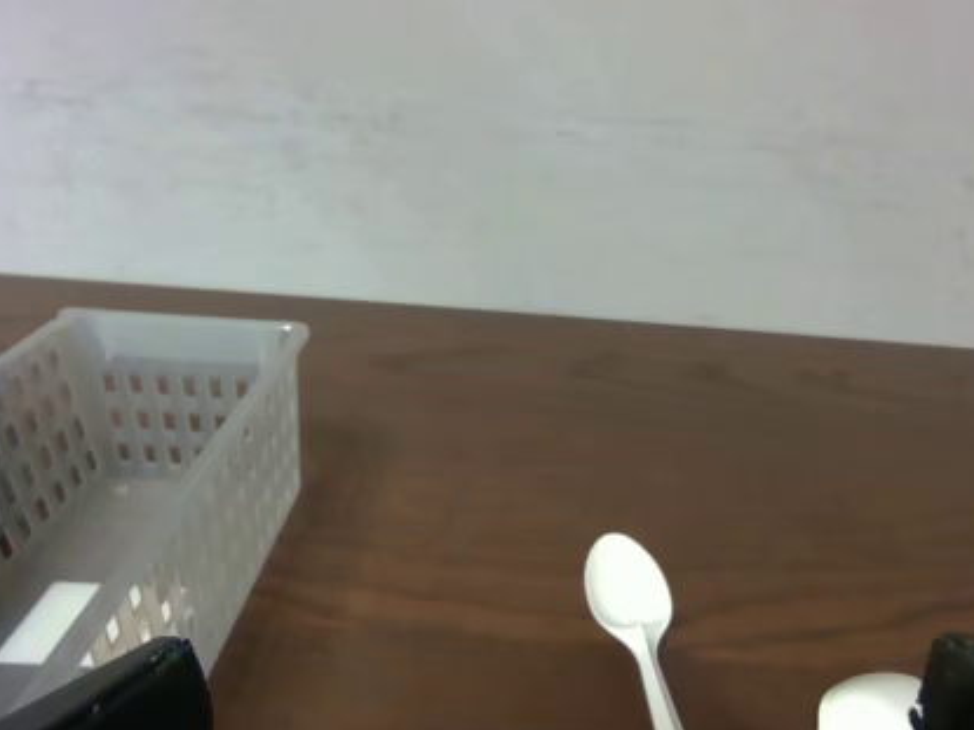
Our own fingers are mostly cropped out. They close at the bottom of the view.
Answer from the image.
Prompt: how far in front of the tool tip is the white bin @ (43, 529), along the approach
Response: Around 0.225m.

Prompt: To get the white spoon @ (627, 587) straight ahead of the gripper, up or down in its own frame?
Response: Down.

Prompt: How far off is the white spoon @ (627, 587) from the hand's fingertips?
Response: Around 0.265m.

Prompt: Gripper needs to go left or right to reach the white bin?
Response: Left.

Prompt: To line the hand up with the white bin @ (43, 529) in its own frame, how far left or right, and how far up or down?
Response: Left by 0.237m / down by 0.121m.

